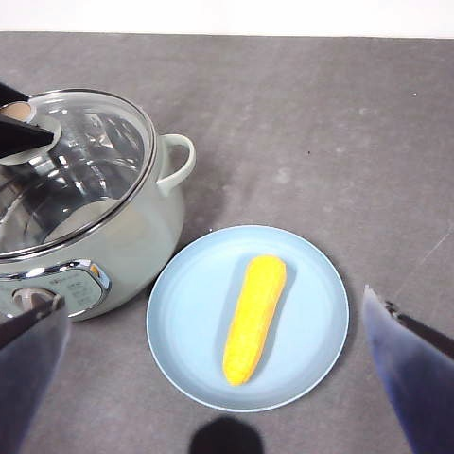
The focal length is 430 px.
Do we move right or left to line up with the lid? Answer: Left
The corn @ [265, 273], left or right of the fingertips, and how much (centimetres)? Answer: Right by 4.6 centimetres
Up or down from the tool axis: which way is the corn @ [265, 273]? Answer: Down
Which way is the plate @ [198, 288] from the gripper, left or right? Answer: Left
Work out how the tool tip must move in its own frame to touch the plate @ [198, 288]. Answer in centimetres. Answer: Left by 2.3 centimetres, down by 15.9 centimetres and forward by 29.4 centimetres
